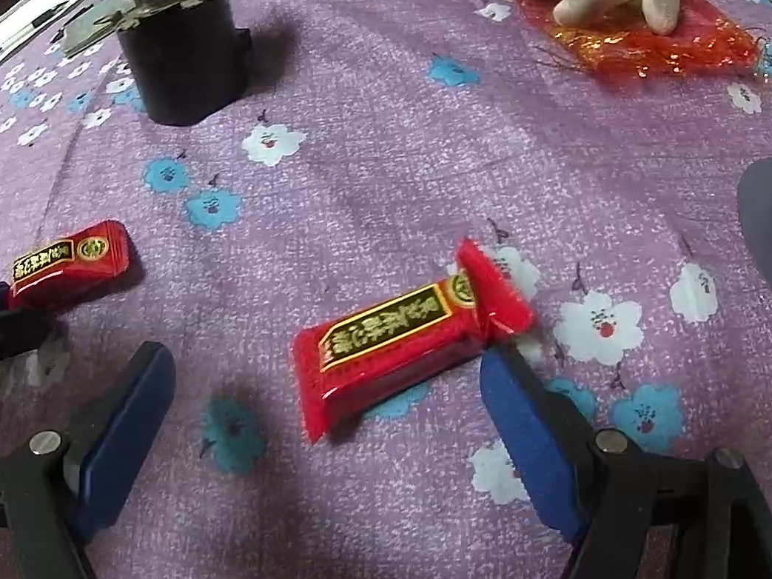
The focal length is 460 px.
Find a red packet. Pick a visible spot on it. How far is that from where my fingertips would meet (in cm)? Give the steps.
Where the fingertips would meet: at (331, 348), depth ≈ 12.9 cm
Red packet: at (357, 360), depth ≈ 11.3 cm
Ahead = object depth - fingertip depth = 11.3 - 12.9 = -1.6 cm
Right of the fingertips ≈ 0.7 cm
Down from the fingertips ≈ -0.1 cm
Distance = √(ahead² + right² + down²) = √((-1.6)² + 0.7² + (-0.1)²) = 1.7 cm
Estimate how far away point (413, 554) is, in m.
0.093
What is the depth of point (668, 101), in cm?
15.2
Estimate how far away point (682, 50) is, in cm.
15.2
